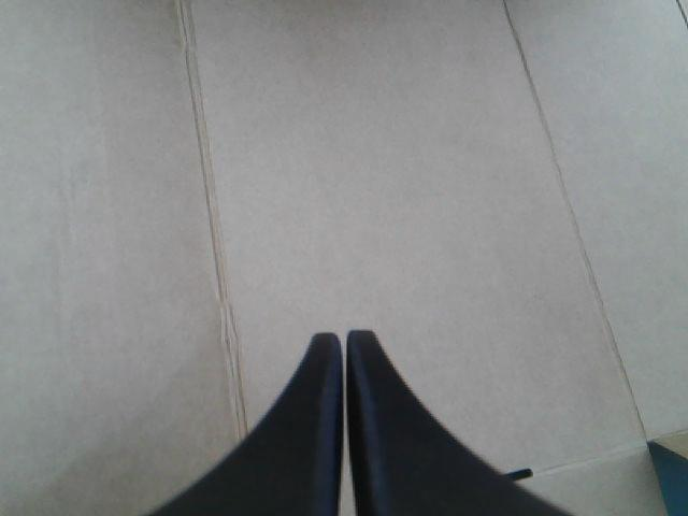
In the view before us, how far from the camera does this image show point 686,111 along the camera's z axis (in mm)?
322

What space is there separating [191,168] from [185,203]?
0.019 metres

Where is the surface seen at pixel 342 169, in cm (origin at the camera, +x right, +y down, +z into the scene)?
(0.1, -3.3, 28.3)

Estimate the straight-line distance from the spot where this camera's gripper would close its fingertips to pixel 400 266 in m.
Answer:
0.158

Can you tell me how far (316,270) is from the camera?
0.878 ft

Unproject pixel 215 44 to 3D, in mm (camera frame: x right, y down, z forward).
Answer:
(-67, -102, 290)

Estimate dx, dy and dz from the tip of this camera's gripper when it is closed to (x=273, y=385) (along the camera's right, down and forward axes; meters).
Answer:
(-0.033, 0.041, 0.132)

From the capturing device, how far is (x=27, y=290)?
0.804 feet

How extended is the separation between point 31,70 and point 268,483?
0.923ft

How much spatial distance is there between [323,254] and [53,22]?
0.618 ft

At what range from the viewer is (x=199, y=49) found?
0.946 ft

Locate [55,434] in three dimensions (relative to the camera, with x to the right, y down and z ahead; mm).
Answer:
(-122, 88, 231)

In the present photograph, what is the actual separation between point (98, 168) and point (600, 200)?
0.264 meters

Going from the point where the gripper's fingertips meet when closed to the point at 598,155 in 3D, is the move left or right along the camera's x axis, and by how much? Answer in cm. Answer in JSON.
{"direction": "right", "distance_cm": 14.4}

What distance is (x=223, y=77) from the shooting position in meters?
0.285

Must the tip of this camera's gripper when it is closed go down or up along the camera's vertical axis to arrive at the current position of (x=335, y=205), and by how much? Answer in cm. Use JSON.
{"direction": "up", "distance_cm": 4.5}

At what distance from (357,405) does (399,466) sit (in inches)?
0.87

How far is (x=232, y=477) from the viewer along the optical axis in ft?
0.216

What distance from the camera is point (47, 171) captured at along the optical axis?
10.29 inches

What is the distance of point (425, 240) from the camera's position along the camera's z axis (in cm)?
27.9

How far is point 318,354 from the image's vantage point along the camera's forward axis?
104 millimetres

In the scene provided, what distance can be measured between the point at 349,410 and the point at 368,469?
1.27 inches
